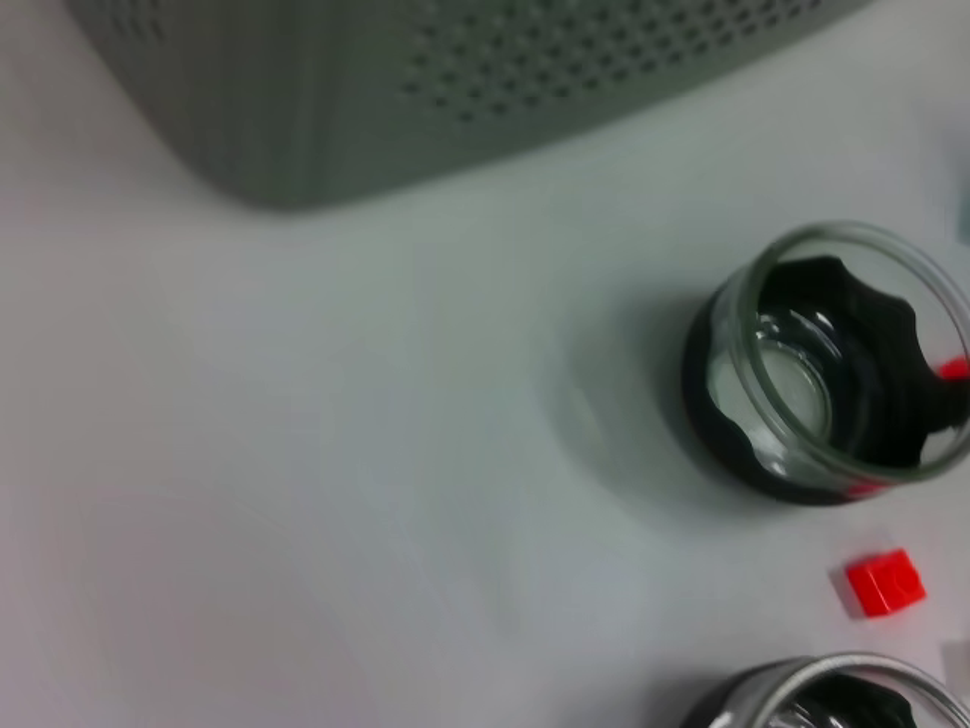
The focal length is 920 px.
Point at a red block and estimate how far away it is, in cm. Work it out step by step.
Location: (887, 584)
Edge pixels: (858, 596), (914, 569)
Size in pixels = sqrt((914 - 858)^2 + (596 - 569)^2) = 62 px
Real size ≈ 1.8 cm
Depth = focal length * real size / size in pixels = 920 * 1.8 / 62 = 26.7 cm
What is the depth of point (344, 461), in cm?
25.3
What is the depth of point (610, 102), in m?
0.287
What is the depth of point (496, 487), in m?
0.261
